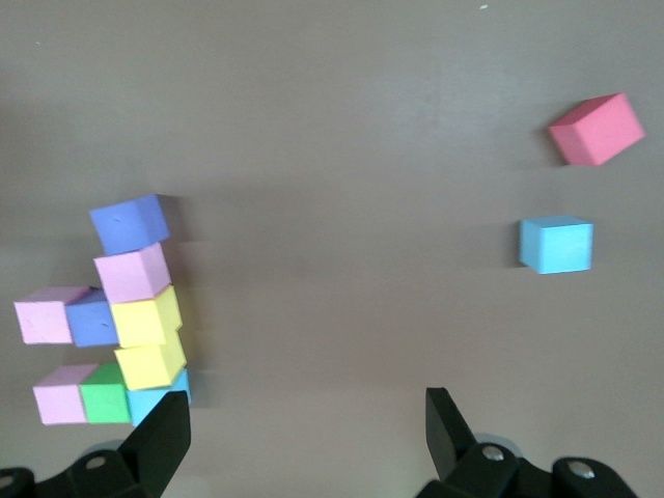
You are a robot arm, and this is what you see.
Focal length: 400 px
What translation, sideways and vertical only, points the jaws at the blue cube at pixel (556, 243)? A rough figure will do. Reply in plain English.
That's 0.29 metres right and 0.03 metres up.

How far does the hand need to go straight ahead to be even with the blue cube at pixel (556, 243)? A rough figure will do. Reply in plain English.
Looks like 0.33 metres.

